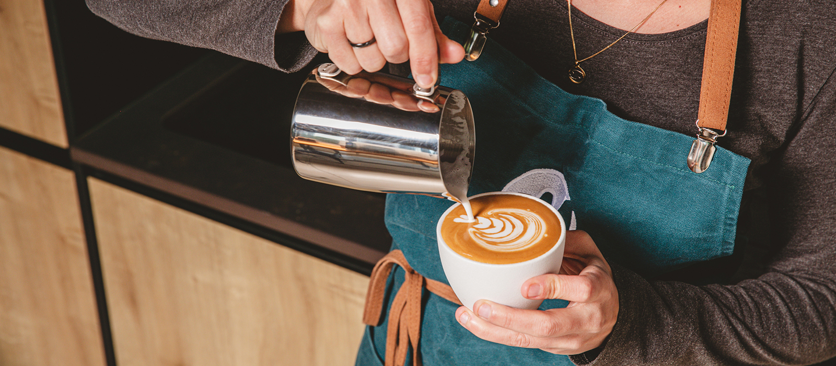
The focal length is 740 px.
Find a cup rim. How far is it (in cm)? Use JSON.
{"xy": [502, 265], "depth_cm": 50.4}
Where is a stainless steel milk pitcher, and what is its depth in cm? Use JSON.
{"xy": [381, 134], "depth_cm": 51.5}
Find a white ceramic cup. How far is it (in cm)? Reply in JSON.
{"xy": [497, 274], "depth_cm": 50.7}
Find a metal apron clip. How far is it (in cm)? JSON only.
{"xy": [703, 149], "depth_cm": 56.8}
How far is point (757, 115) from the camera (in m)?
0.59
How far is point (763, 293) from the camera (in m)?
0.63
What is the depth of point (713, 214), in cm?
58.6
